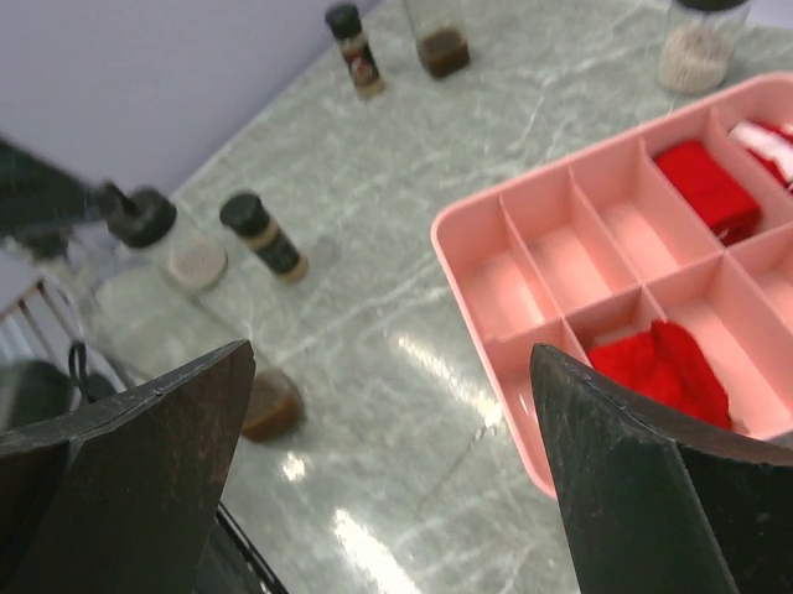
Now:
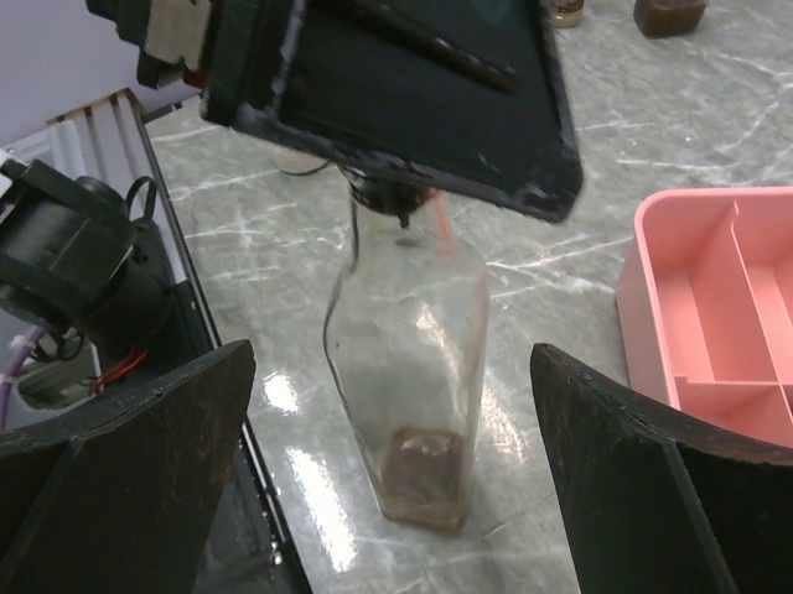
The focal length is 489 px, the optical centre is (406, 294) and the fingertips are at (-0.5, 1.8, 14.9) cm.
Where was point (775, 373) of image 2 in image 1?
[557, 311]
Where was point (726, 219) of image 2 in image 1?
[501, 209]
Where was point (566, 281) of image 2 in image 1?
[425, 294]
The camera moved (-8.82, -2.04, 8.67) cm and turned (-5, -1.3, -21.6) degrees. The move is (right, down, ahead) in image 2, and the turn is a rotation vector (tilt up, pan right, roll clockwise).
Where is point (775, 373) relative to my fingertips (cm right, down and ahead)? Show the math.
Match in image 1: (557, 311)
Lens distortion: small
With the camera's turn undone = (557, 311) rotated by (5, 1.3, 21.6) degrees = (559, 326)
Parallax in x = 559 - 775 = -216 px
Pixels from centre = 559 - 406 = 153 px
Depth = (focal length * move right - pixels from centre * move ahead) / parallax = (489 * (-8.82) - 153 * 8.67) / (-216) = (-4312.98 - 1326.51) / (-216) = -5639.49 / (-216) = 26.1 cm
Right of the camera ≈ 20.0 cm
Down from the camera ≈ 4.3 cm
From the fingertips = (right, down, depth) - fingertips = (20.0, 4.3, 26.1) - (-0.5, 1.8, 14.9) = (20.5, 2.5, 11.2) cm
Is that point where the fingertips would close? no
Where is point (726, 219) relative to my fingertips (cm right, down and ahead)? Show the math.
Match in image 1: (501, 209)
Lens distortion: small
With the camera's turn undone = (501, 209) rotated by (5, 1.3, 21.6) degrees = (547, 209)
Parallax in x = 547 - 726 = -179 px
Pixels from centre = 547 - 406 = 141 px
Depth = (focal length * move right - pixels from centre * move ahead) / parallax = (489 * (-8.82) - 141 * 8.67) / (-179) = (-4312.98 - 1222.47) / (-179) = -5535.45 / (-179) = 30.9 cm
Right of the camera ≈ 20.5 cm
Down from the camera ≈ -4.8 cm
From the fingertips = (right, down, depth) - fingertips = (20.5, -4.8, 30.9) - (-0.5, 1.8, 14.9) = (21.0, -6.6, 16.0) cm
Is that point where the fingertips would close? no
